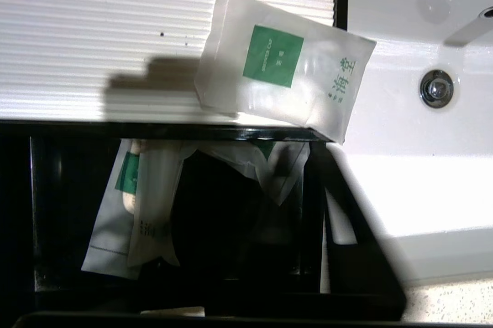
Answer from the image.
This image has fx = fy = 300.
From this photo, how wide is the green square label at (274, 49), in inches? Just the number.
1.2

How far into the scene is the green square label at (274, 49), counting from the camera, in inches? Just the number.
7.2

